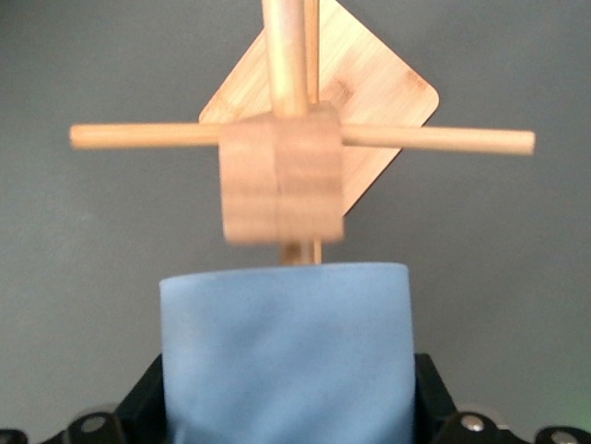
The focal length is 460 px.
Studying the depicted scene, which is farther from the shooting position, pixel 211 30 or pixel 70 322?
pixel 70 322

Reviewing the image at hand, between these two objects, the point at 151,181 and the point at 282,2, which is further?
the point at 151,181

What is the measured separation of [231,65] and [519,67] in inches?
10.18

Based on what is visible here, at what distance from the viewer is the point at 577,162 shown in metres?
0.41

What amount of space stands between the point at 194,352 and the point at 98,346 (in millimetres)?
445

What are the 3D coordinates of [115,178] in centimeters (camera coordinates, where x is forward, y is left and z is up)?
(44.8, 17.4, 4.2)

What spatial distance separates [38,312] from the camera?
49.2 centimetres

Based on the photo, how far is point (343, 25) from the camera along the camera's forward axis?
38.6cm

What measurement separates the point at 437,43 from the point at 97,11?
0.994 ft

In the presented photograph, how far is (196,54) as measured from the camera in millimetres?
412

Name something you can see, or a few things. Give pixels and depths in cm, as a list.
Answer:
- wooden rack (283, 170): 9.1 cm
- cup (287, 331): 10.2 cm

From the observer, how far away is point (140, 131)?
0.19 meters

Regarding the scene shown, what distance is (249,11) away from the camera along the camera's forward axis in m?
0.40

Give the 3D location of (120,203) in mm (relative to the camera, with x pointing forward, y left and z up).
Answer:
(454, 171, 18)

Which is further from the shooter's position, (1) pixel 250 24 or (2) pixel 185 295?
(1) pixel 250 24

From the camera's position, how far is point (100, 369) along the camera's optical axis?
0.51m

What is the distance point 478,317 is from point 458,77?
239 millimetres

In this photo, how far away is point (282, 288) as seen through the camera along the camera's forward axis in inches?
4.03
